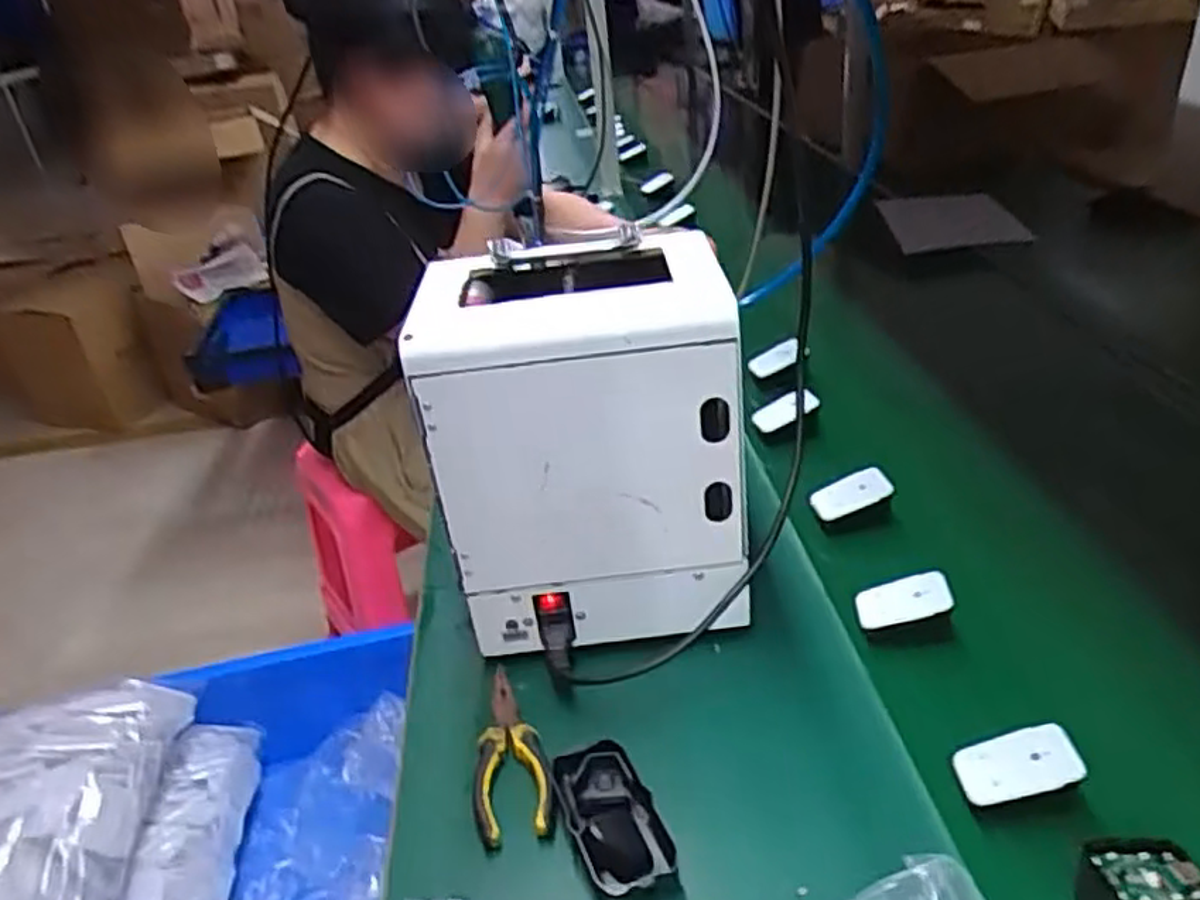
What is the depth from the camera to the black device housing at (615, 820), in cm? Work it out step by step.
Opposite edges: (582, 748), (644, 890)
Real size across the line of sight ≈ 9.6 cm
Apparent size = √((644 - 582)² + (890 - 748)²) = 155 px
Focal length ≈ 870 px
Depth = focal length · real size / apparent size = 870 · 9.6 / 155 = 53.9 cm
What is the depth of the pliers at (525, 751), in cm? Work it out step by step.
Opposite edges: (500, 666), (499, 849)
Real size across the line of sight ≈ 12.7 cm
Apparent size = √((500 - 499)² + (849 - 666)²) = 183 px
Depth = focal length · real size / apparent size = 870 · 12.7 / 183 = 60.4 cm
